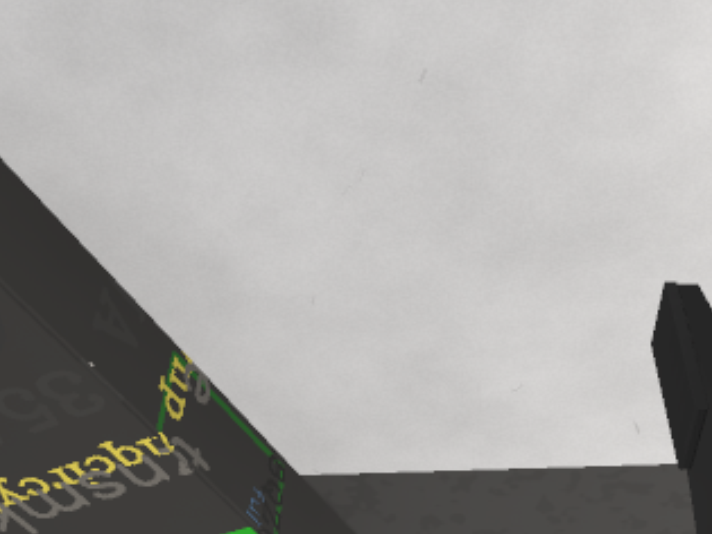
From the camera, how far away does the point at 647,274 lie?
258 millimetres

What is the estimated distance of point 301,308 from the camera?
0.270 meters

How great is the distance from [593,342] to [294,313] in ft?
0.238

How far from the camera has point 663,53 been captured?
21.6cm

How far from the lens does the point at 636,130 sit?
0.752ft

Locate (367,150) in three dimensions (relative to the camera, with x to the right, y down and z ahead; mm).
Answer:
(2, -24, 236)

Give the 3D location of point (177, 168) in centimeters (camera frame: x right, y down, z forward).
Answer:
(-3.8, -2.1, 24.1)

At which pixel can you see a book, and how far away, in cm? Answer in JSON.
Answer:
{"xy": [59, 440], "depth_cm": 26.4}

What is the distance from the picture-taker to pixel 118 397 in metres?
0.253

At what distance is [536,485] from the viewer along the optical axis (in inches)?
12.51

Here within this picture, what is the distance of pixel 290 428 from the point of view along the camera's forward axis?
0.991ft

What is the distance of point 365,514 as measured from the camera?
33.0 cm
